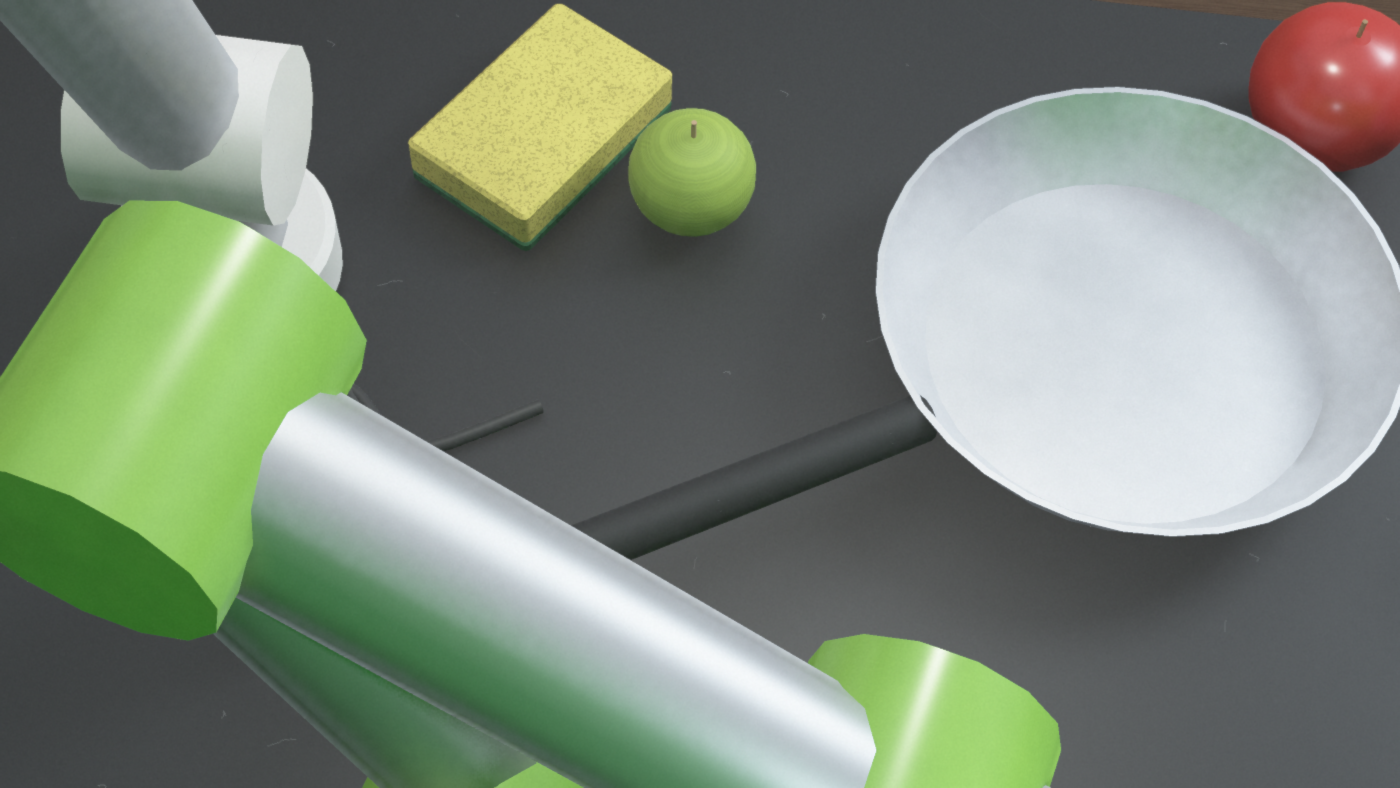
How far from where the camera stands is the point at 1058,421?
3.104ft

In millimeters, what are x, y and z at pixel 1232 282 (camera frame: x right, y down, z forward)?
(253, -53, 988)

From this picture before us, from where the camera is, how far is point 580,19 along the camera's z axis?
3.378 ft

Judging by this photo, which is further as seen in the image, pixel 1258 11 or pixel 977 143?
pixel 1258 11

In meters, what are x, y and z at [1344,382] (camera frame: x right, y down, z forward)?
(0.293, -0.005, 0.948)

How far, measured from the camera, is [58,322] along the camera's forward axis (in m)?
0.528

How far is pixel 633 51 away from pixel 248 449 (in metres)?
0.534

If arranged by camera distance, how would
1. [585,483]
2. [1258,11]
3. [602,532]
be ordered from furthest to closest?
[1258,11] > [585,483] > [602,532]

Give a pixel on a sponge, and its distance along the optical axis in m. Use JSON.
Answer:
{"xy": [540, 126], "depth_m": 0.995}

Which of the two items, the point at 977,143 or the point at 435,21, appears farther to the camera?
the point at 435,21

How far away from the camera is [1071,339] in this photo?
96.9 centimetres

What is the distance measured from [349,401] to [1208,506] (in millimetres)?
489

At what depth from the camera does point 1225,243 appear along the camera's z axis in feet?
3.279

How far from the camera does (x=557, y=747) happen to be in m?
0.562

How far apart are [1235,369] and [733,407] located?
23.3 cm

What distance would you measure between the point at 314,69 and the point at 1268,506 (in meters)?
0.509

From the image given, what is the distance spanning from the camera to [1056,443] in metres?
0.940

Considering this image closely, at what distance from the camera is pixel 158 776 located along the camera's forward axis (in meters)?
0.853
